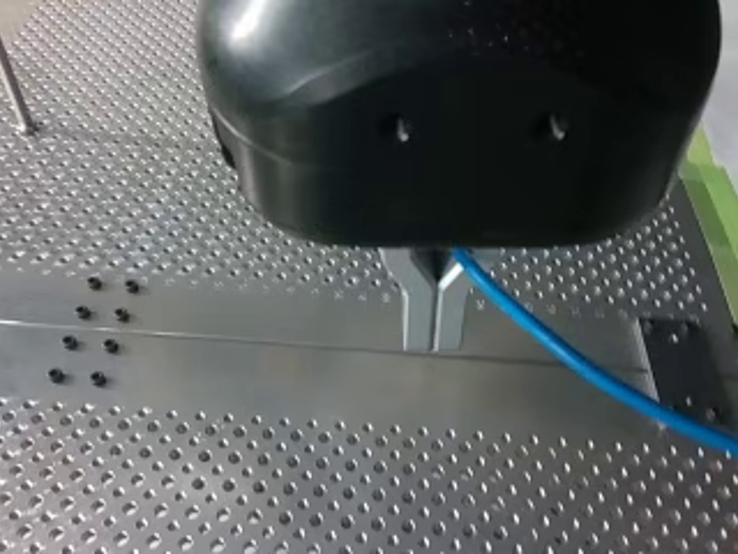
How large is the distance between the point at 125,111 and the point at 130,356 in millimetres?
314

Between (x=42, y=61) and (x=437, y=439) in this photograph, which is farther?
(x=42, y=61)

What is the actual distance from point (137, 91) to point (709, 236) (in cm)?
59.7

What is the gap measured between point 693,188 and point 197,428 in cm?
53.2

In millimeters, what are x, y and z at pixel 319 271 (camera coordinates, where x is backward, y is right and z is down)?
(-602, -43, -5)

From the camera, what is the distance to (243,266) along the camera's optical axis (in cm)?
60.0

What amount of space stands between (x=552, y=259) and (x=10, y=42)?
2.119 feet

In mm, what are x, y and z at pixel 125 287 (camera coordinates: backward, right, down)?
(-576, -198, 9)

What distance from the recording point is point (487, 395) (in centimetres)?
52.5

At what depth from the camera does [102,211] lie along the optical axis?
63.5 cm

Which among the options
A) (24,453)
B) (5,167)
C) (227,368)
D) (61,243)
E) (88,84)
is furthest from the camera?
(88,84)

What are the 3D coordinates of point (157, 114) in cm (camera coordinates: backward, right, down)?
(-73.3, -21.7, -16.7)

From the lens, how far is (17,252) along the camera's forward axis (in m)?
0.59

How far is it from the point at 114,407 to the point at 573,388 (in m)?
0.34

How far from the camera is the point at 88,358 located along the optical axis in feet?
1.73

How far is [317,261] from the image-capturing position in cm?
60.8

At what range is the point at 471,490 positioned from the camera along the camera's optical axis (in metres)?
0.47

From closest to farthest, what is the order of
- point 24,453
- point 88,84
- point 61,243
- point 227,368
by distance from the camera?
point 24,453 < point 227,368 < point 61,243 < point 88,84

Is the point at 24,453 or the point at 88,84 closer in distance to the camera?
the point at 24,453

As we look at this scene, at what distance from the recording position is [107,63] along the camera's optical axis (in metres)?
0.79

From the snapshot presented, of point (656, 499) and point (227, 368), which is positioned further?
point (227, 368)

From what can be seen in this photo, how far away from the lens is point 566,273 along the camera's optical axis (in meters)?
0.61

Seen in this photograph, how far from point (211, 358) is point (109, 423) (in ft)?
0.28
